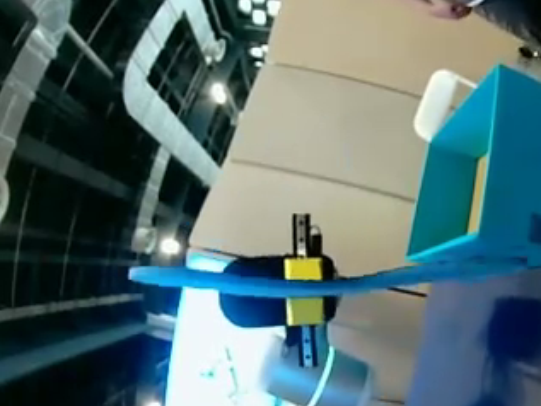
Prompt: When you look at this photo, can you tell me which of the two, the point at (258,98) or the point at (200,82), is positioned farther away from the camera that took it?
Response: the point at (200,82)

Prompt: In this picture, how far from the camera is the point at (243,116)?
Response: 2.55 m

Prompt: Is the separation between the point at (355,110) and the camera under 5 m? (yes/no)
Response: yes

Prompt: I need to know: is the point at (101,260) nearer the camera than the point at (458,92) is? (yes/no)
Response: no

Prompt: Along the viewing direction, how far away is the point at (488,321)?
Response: 0.53 m

